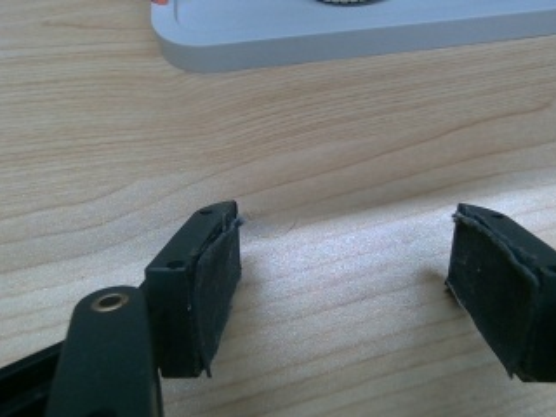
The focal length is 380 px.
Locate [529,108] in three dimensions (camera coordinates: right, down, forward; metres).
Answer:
(0.096, -0.038, 0.135)

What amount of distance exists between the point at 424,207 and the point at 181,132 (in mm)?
88

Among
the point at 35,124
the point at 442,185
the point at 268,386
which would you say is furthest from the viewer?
the point at 35,124

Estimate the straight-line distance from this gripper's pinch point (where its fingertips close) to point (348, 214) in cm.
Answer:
0.8

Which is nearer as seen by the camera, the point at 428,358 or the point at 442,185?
the point at 428,358

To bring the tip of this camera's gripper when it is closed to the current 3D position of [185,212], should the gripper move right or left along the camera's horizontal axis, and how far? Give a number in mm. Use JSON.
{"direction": "left", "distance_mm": 48}

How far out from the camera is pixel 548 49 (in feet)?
0.495

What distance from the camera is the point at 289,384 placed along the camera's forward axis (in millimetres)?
94

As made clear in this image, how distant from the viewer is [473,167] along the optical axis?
12.3 cm

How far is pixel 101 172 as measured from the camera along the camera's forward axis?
0.428ft

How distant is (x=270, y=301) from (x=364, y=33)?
0.357 feet

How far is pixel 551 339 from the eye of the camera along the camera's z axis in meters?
0.059

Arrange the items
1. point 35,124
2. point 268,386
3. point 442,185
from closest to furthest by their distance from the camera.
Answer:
point 268,386 < point 442,185 < point 35,124

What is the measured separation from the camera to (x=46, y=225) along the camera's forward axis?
0.398ft

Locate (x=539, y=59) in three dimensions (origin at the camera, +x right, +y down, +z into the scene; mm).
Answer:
(109, -62, 148)

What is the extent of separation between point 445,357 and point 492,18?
0.443 ft

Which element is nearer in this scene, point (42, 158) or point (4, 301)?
point (4, 301)

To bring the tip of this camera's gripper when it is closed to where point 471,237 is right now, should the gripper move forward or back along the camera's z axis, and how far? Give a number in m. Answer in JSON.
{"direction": "back", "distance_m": 0.035}

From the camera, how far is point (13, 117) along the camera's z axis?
0.145m

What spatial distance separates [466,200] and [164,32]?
0.416ft

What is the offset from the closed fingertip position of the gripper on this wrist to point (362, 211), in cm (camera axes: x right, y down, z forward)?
(0.8, -0.7, 0.5)

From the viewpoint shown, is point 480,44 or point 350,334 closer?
point 350,334

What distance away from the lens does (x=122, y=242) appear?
117mm

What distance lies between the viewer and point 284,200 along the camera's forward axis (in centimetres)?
12.1

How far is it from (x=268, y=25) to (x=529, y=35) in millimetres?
112

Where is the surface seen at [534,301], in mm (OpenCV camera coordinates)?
(42, 15, 58)

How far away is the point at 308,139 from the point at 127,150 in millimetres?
63
